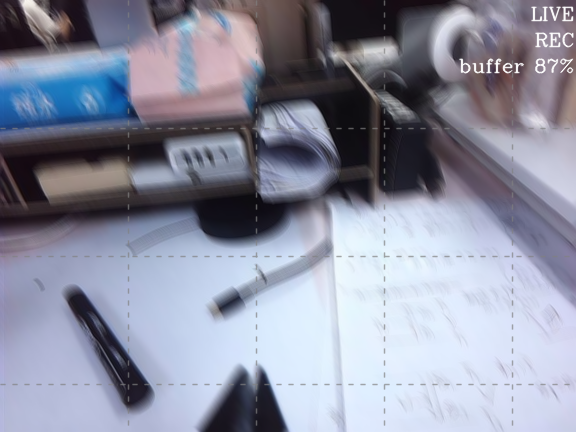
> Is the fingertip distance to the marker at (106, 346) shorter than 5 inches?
no
